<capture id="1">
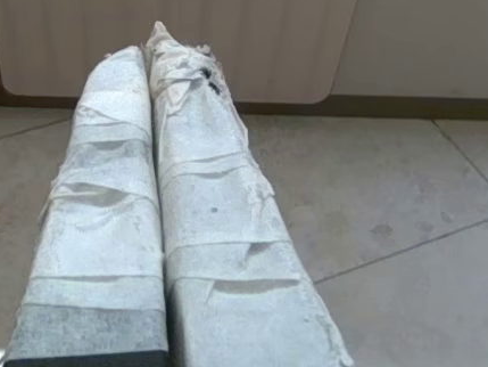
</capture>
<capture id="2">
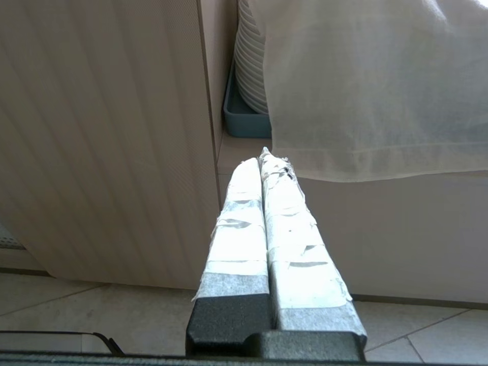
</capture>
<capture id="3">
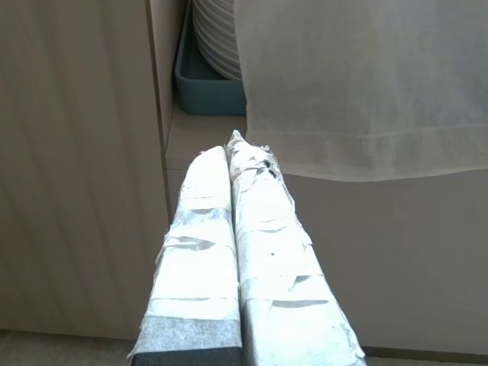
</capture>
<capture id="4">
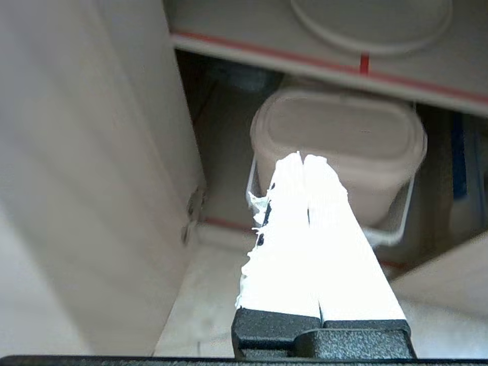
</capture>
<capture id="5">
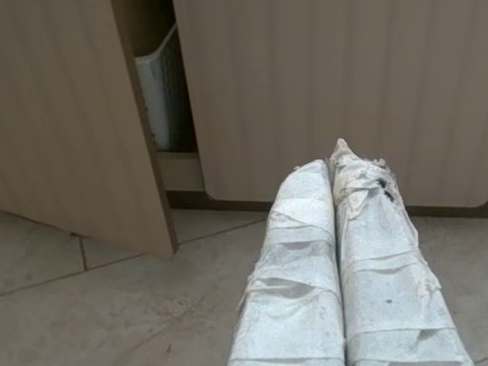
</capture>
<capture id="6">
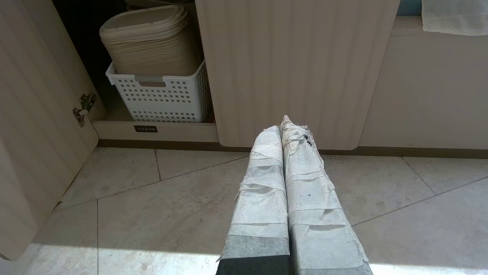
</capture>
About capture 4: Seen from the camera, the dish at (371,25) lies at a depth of 378 millimetres.
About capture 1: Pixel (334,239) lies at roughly 876 millimetres from the camera.
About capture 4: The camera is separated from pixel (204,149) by 799 millimetres.
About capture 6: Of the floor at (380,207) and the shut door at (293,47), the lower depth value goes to the shut door.
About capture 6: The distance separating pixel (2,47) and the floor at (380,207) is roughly 955 millimetres.
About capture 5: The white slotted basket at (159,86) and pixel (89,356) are 370 millimetres apart.
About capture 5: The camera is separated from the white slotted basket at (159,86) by 861 millimetres.
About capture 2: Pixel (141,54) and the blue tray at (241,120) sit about 184 millimetres from each other.
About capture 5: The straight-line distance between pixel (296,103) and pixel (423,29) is 182 millimetres.
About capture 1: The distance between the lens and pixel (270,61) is 881 millimetres.
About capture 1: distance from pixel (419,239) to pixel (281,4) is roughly 310 millimetres
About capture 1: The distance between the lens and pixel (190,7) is 805 millimetres.
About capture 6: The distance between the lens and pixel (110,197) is 899 millimetres.
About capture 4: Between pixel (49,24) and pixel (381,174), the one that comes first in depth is pixel (49,24).
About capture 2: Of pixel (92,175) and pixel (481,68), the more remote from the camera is pixel (92,175).
